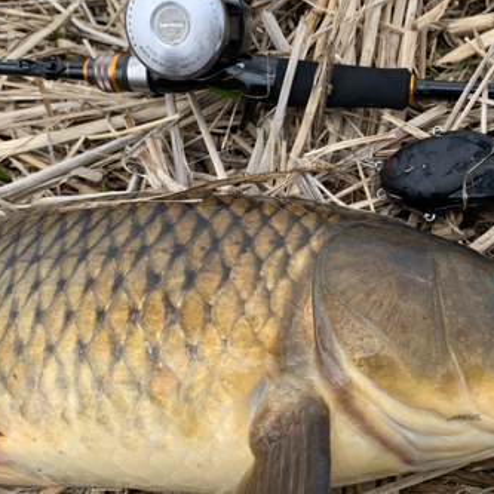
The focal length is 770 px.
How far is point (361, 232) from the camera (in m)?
0.36
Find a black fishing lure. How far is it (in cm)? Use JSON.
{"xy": [471, 174], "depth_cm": 41.1}
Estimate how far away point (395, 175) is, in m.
0.42
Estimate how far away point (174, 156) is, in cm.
47.2
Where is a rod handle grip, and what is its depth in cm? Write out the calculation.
Position in the image: (350, 86)
Endpoints: (276, 80), (410, 91)
Size in pixels = sqrt((410 - 276)^2 + (91 - 80)^2) = 134 px
Real size ≈ 7.7 cm
Distance from the camera = focal length * real size / size in pixels = 770 * 7.7 / 134 = 44.2 cm
